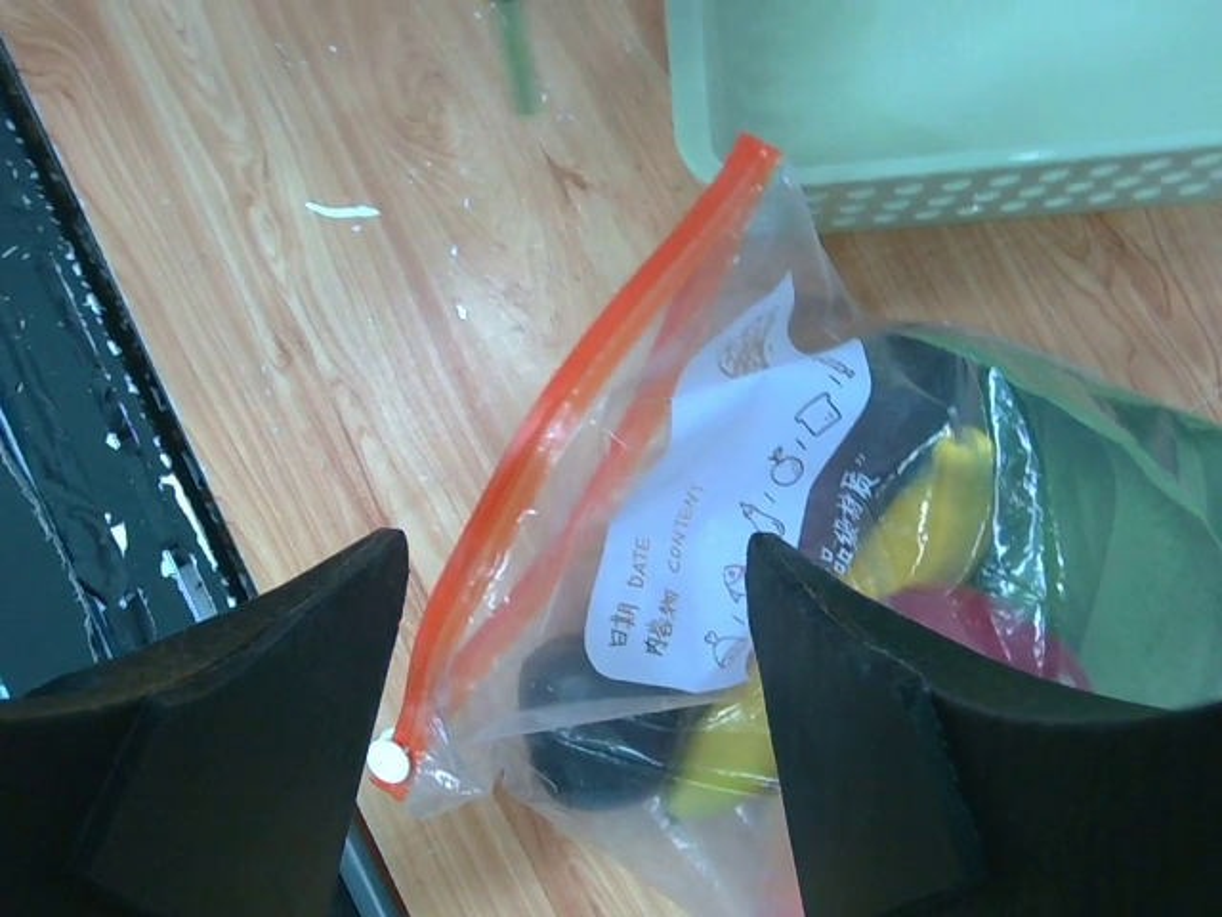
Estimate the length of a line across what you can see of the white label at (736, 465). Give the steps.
Real size: about 10.0 cm
Opposite edges: (641, 683), (791, 342)
Size in the image = sqrt((791 - 641)^2 + (683 - 342)^2) = 373 px
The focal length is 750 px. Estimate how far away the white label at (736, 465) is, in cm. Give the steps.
Depth = focal length * real size / size in the image = 750 * 10.0 / 373 = 20.1 cm
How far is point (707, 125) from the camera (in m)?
0.220
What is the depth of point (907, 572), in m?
0.199
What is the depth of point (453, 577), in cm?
17.8
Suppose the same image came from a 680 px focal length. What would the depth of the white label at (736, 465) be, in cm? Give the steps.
Depth = focal length * real size / size in the image = 680 * 10.0 / 373 = 18.2 cm
